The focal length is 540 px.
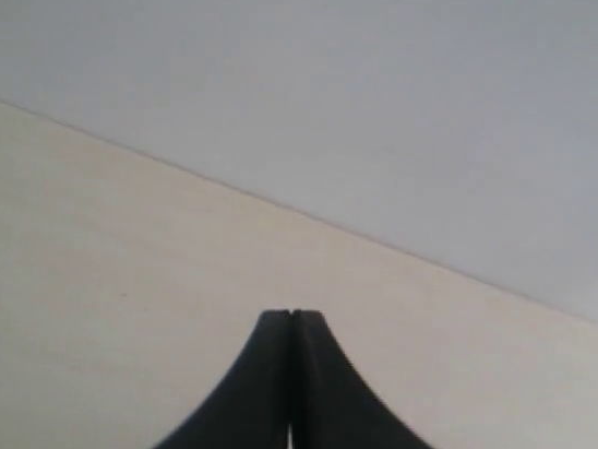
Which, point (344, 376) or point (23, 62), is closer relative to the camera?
point (344, 376)

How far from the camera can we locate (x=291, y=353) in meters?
0.098

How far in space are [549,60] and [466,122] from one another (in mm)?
76

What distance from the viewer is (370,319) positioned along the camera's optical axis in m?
0.528

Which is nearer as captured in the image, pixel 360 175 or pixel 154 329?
pixel 154 329

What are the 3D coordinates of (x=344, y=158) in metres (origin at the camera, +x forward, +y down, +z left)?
(0.484, -0.059, -0.041)

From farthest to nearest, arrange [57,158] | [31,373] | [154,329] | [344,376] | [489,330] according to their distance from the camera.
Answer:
[489,330]
[57,158]
[154,329]
[31,373]
[344,376]

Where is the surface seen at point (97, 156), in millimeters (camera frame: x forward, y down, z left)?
(488, -62, 184)

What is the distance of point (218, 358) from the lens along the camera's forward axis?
434mm

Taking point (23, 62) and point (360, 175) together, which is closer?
point (23, 62)

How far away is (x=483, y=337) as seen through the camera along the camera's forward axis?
588 mm

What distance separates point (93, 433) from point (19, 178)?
21.4 cm

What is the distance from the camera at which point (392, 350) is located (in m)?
0.520

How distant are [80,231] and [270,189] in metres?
0.179

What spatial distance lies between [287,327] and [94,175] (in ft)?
1.363

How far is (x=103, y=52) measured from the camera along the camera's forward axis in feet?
1.350

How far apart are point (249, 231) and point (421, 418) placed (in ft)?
0.761

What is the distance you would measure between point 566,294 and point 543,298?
0.025 metres

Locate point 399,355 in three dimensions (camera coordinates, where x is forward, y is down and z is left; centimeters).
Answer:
(52.1, 12.5, -9.6)

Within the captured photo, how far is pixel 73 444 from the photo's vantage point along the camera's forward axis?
356mm

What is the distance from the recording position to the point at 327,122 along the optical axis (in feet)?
1.471

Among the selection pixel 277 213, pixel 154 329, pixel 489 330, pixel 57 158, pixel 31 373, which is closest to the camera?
pixel 31 373

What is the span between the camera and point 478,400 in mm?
536
